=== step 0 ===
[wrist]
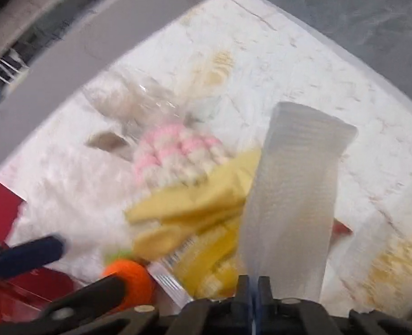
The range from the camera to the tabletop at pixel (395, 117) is 24.6 cm.
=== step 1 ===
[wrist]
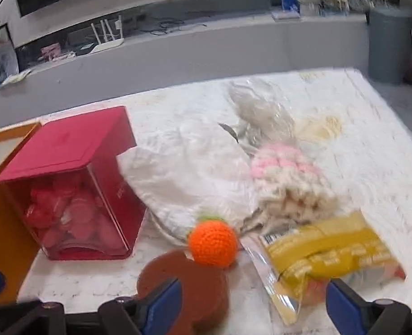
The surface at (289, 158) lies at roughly 33.0 cm from the camera.
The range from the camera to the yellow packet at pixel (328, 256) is 23.8 cm.
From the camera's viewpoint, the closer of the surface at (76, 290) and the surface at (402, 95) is the surface at (76, 290).
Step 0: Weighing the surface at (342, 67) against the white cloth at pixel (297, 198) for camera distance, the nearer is the white cloth at pixel (297, 198).
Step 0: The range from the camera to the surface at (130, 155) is 31.4 cm.
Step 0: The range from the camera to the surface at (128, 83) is 31.5 cm.
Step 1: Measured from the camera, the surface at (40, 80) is 187.1 cm away.
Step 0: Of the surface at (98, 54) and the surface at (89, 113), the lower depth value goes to the surface at (89, 113).
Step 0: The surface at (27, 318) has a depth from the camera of 27.5 cm.
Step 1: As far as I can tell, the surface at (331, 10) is 161.9 cm from the camera.
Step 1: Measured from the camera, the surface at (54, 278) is 31.8 cm away.
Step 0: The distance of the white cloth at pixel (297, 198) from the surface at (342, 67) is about 23.3 cm.
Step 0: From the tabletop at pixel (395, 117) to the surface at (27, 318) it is 38.6 cm.
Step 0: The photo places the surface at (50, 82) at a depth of 164.1 cm.
